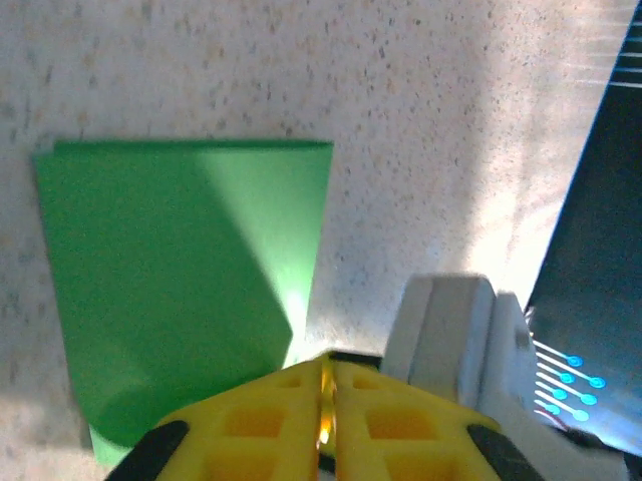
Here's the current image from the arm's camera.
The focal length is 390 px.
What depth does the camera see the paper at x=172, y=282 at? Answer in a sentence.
The z-distance from the camera to the paper at x=172, y=282 is 13.0cm.

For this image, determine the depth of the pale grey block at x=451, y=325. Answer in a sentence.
The photo places the pale grey block at x=451, y=325 at a depth of 10.3cm.

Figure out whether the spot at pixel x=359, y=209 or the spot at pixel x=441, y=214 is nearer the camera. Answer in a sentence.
Of the spot at pixel x=441, y=214 and the spot at pixel x=359, y=209, the camera is closer to the spot at pixel x=359, y=209.

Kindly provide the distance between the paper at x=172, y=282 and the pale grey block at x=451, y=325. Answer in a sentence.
The real-world distance between the paper at x=172, y=282 and the pale grey block at x=451, y=325 is approximately 8.9cm.

